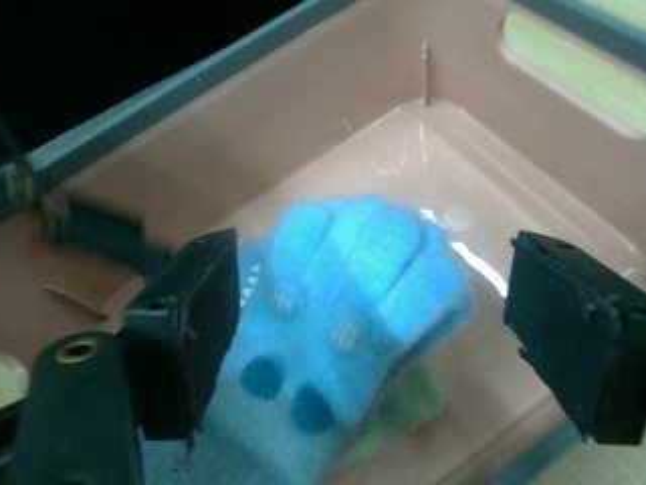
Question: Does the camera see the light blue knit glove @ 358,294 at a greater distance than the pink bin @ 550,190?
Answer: No

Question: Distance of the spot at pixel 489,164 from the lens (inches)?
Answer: ~9.3 inches

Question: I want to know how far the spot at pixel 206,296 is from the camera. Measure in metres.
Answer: ~0.083 metres

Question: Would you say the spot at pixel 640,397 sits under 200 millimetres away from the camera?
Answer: Yes

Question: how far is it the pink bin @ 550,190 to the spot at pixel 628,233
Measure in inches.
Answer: ~1.6 inches

